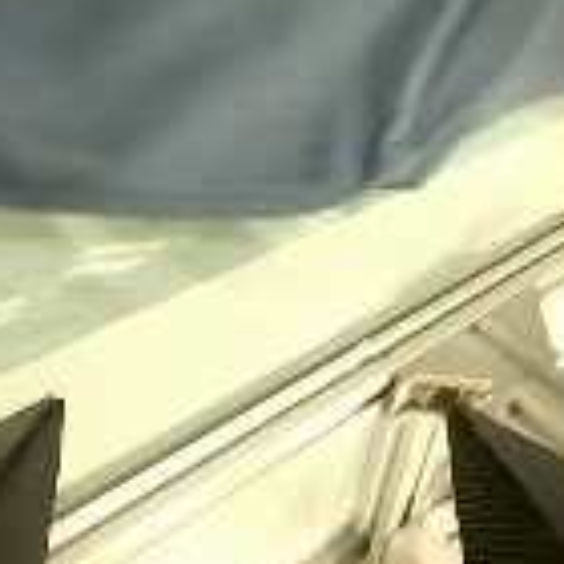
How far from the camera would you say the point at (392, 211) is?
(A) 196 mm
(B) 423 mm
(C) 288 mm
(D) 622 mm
C
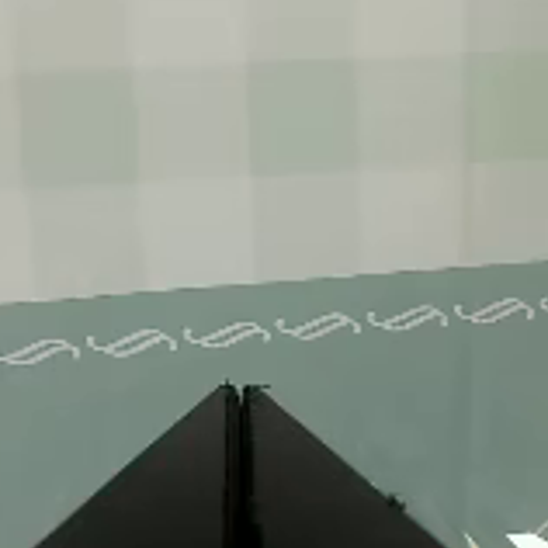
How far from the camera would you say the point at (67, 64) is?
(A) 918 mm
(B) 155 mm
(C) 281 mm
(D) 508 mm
C
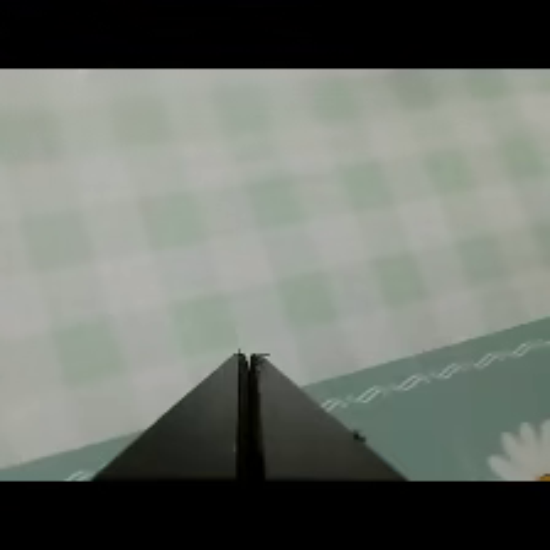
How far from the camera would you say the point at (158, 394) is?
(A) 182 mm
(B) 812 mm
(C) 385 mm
C
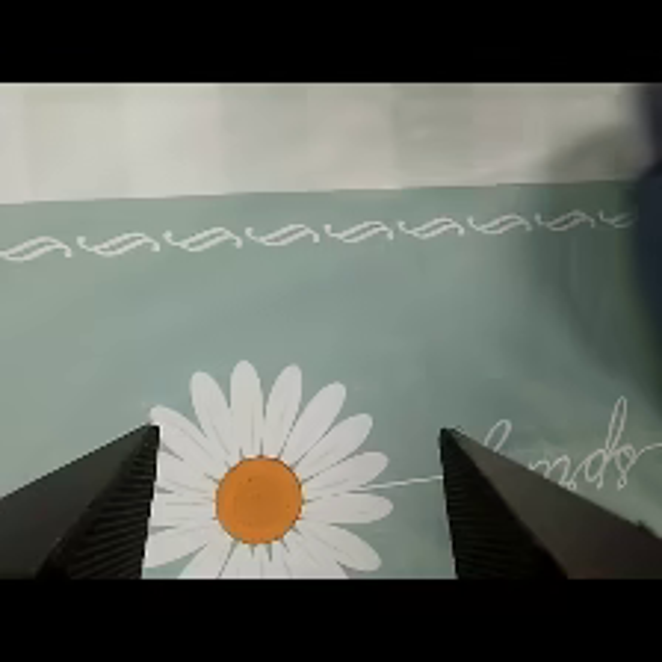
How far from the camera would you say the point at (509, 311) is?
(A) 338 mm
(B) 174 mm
A
